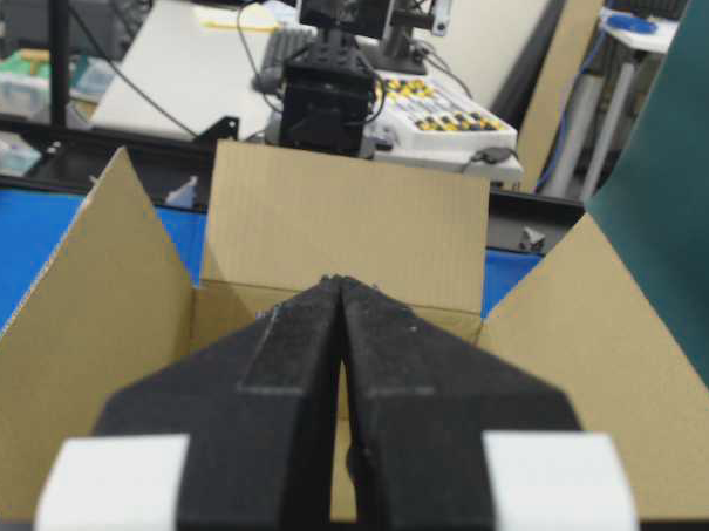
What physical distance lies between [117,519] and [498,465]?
4.0cm

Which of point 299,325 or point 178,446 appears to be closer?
point 178,446

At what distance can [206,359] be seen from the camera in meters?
0.110

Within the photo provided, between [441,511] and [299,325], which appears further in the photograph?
[299,325]

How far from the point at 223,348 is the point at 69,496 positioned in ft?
0.130

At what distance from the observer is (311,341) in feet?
0.353

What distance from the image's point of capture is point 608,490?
0.079m

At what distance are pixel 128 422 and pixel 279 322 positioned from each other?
0.110ft

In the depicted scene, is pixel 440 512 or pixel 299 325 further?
pixel 299 325

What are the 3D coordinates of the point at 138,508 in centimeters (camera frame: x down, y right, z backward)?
(2.5, -2.2, -7.7)

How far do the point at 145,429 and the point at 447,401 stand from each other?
0.036m

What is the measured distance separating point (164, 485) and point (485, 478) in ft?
0.109

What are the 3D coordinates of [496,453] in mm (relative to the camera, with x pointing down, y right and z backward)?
(20, 15, -81)

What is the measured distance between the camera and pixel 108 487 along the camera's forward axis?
0.078 meters

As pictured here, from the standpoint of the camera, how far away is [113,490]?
7.8cm

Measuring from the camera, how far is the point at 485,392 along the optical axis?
9.5 centimetres

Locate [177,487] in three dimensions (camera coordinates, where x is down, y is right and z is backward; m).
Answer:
(0.023, -0.018, -0.078)

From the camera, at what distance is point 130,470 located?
79 mm

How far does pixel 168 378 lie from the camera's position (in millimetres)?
102

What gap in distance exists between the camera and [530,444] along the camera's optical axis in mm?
82

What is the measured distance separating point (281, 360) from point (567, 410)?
0.120ft
